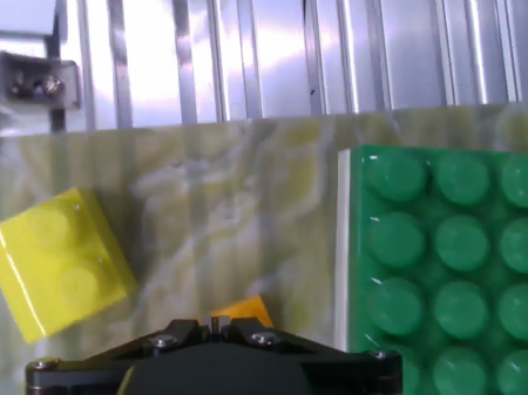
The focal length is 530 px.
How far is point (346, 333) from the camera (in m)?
0.29
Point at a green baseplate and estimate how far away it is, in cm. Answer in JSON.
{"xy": [472, 244], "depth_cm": 25.4}
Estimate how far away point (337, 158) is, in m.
0.32
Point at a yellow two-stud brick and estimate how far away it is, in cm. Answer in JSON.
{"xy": [60, 267], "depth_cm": 26.5}
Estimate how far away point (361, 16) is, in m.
0.33
